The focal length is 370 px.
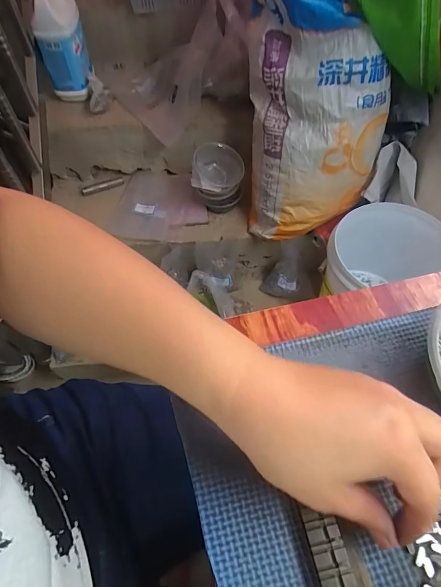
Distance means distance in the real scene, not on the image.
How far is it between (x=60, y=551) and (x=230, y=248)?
2.674 feet

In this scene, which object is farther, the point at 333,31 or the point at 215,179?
the point at 215,179

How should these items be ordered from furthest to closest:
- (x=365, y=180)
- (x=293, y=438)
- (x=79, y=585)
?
(x=365, y=180) → (x=79, y=585) → (x=293, y=438)

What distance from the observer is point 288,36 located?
0.726 meters

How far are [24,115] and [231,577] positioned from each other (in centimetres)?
107.9

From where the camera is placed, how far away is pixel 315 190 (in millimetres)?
849

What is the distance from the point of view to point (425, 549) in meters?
0.219

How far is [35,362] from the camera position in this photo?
1055 mm

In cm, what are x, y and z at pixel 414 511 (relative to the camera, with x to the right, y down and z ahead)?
(9.6, 10.8, 18.6)

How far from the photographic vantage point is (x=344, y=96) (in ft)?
2.388

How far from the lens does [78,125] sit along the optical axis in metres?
1.001

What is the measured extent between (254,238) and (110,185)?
487 millimetres

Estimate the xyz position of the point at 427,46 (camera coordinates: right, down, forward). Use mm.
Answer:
(369, -444, 655)

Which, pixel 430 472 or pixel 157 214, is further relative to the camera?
pixel 157 214

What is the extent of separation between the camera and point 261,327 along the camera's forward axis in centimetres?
30.2

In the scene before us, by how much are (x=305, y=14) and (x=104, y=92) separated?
0.633 m

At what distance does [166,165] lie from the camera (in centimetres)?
108.5

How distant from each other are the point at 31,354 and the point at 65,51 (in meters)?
0.806

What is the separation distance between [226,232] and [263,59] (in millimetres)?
415

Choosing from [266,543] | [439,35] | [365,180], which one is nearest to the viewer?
[266,543]

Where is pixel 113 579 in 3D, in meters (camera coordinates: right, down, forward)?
(-0.085, 0.226, 0.298)

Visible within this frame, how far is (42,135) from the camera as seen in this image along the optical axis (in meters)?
0.979

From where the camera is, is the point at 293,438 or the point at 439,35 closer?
the point at 293,438
